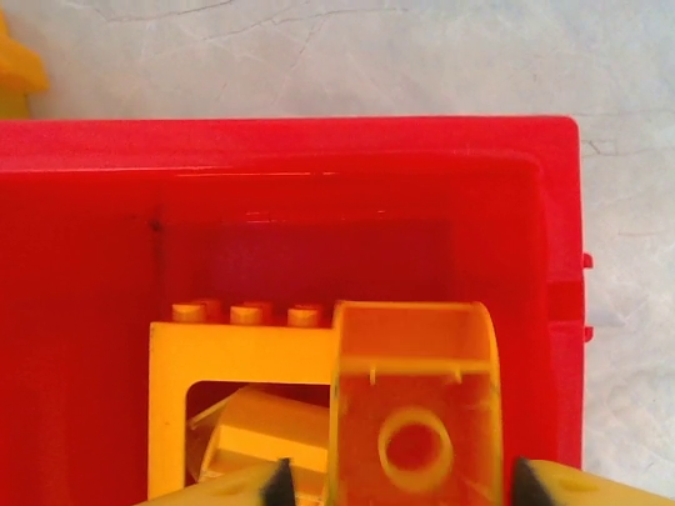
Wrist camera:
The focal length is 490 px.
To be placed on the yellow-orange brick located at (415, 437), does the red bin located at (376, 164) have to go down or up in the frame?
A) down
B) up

A

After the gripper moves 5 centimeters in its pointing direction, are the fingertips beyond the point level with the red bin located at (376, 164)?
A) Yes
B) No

A

